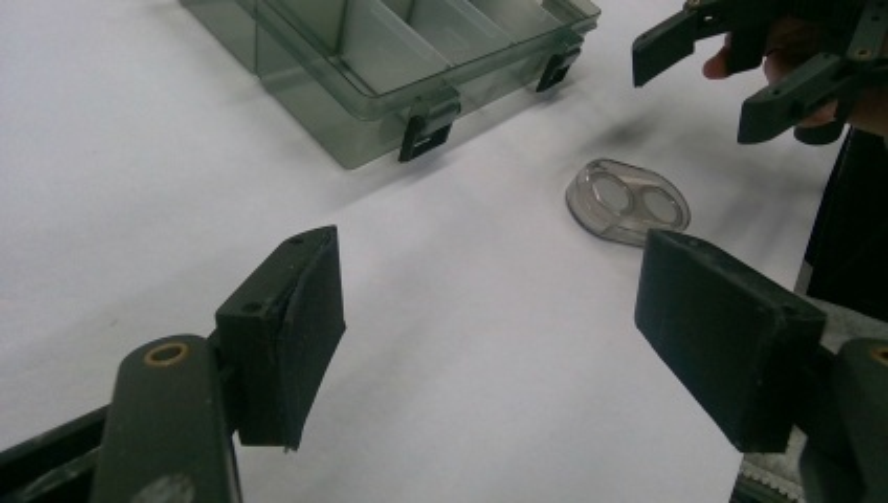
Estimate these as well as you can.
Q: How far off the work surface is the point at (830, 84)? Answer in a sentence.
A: It's 9.1 cm up.
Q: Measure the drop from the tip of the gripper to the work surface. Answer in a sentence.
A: I'd estimate 6.2 cm.
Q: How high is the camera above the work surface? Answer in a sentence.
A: It's 14.7 cm up.
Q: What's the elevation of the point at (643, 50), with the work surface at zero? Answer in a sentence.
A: It's 5.1 cm up.
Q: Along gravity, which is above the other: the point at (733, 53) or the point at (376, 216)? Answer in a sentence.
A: The point at (733, 53) is higher.
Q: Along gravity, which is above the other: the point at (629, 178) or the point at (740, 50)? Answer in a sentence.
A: The point at (740, 50) is higher.
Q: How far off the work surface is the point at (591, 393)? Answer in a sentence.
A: Its height is 0.0 cm.
